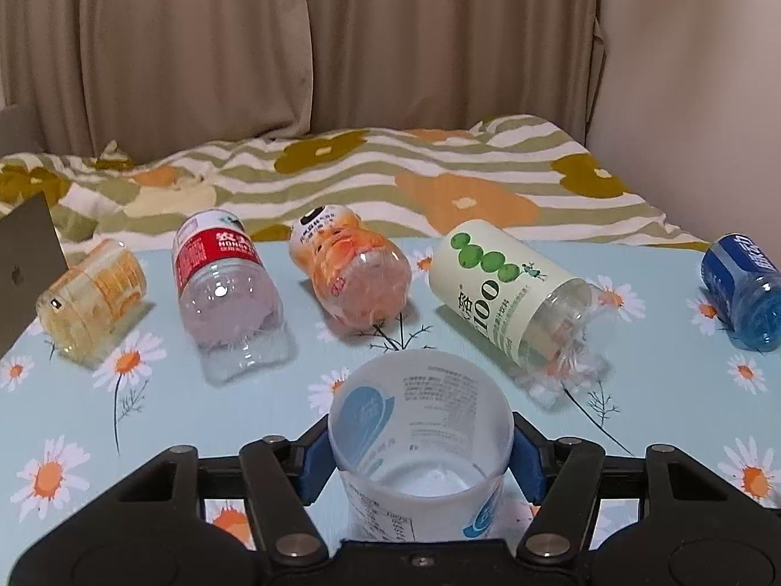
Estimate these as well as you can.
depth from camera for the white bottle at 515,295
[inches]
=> About 8.7 in.
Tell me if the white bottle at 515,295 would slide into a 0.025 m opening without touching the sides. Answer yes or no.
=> no
